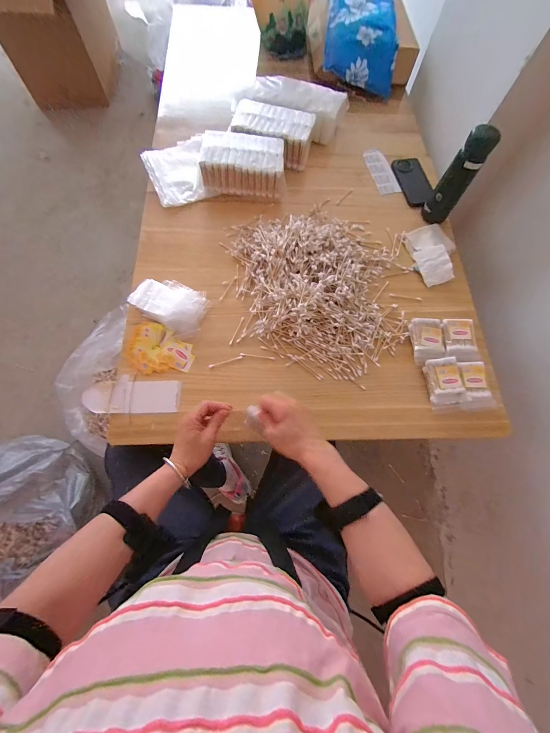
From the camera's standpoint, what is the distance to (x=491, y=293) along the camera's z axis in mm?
708

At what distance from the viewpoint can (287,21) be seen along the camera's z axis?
81.5 centimetres

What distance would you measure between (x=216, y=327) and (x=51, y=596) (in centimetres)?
45.1

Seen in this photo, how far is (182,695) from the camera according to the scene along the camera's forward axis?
167 millimetres

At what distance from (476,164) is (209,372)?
0.66 metres

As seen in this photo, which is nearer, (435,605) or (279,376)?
(435,605)

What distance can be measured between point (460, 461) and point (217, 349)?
74.1 cm

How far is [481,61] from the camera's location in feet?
2.45

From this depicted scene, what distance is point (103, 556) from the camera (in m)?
0.33

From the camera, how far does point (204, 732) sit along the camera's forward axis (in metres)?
0.15

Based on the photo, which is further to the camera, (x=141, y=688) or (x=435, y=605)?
(x=435, y=605)

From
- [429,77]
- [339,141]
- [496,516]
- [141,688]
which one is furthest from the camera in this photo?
[429,77]

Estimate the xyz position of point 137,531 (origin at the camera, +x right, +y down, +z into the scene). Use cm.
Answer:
(-17.3, 20.8, 35.8)

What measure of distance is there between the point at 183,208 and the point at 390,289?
53.1cm

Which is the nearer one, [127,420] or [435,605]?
[435,605]

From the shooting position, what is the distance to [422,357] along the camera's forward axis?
0.55 metres

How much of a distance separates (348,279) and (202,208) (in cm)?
42.3

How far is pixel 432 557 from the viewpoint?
83.3 centimetres

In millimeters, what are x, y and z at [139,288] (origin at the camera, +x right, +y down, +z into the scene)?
(-288, -166, 605)

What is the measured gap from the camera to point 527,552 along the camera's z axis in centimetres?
58.8

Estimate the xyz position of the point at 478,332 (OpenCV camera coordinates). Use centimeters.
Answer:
(41.1, -6.8, 57.3)

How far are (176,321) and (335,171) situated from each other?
1.886ft

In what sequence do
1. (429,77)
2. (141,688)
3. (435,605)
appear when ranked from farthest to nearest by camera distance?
(429,77) → (435,605) → (141,688)
